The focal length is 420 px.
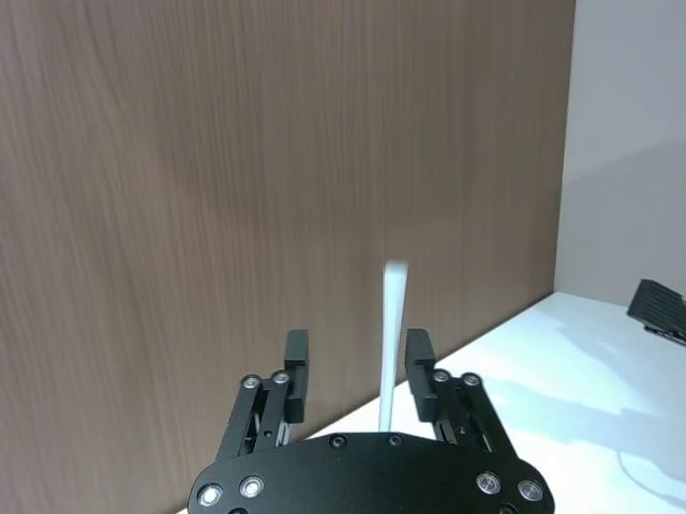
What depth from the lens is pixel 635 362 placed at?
0.51 metres

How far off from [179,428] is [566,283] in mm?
643

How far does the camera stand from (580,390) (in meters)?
0.47

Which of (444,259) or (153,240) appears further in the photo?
(444,259)

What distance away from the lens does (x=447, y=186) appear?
1.507 ft

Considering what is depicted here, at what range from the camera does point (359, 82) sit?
0.35m

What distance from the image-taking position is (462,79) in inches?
17.23

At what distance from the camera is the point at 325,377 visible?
15.93 inches

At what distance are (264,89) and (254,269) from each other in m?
0.13

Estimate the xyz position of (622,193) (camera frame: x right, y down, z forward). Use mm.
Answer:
(402, -99, 604)

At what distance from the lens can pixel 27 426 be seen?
249 millimetres

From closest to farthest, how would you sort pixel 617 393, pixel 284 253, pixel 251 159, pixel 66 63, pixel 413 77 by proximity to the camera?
pixel 66 63, pixel 251 159, pixel 284 253, pixel 413 77, pixel 617 393

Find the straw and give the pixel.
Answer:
[391,322]

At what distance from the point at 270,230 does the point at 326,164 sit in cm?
7.3

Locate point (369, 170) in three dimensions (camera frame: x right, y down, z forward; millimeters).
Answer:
(23, -82, 379)

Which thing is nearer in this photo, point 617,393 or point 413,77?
point 413,77

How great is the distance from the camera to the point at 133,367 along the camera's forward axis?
28.1 centimetres

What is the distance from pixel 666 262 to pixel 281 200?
570 millimetres
